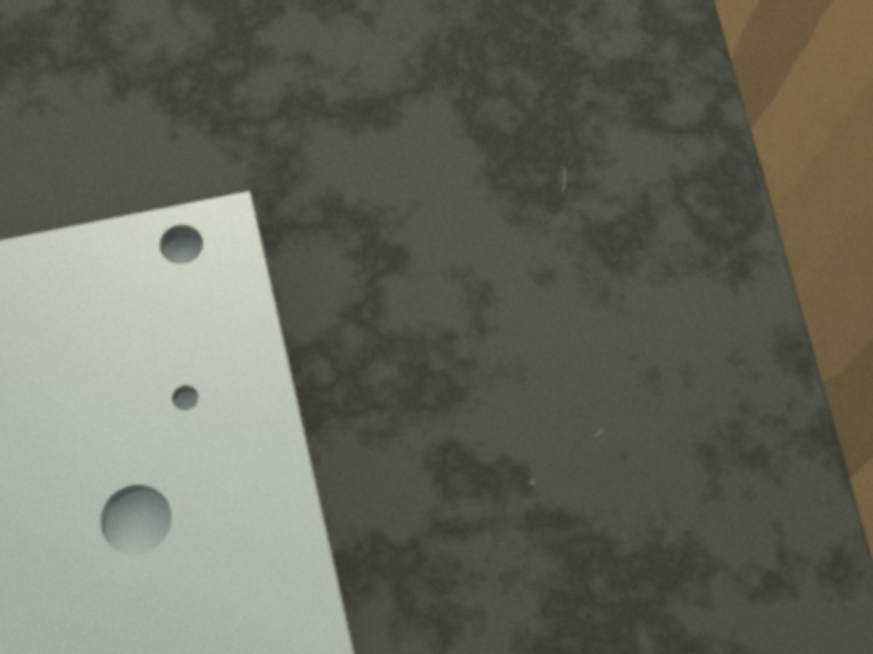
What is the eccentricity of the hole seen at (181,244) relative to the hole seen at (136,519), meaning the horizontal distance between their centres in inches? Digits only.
3.2
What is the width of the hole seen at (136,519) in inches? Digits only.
0.8
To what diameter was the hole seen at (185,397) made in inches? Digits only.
0.3
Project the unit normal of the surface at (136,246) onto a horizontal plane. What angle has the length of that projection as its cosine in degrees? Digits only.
90
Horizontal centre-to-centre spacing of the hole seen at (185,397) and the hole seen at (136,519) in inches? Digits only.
1.4
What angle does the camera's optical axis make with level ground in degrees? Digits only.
67
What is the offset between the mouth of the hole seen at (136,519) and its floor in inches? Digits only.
0.3
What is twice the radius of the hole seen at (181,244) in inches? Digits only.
0.5
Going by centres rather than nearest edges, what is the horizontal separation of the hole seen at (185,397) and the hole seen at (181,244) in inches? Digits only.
1.9
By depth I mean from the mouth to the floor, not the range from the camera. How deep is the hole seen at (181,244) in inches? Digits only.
0.3
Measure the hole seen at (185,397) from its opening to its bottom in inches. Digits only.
0.2
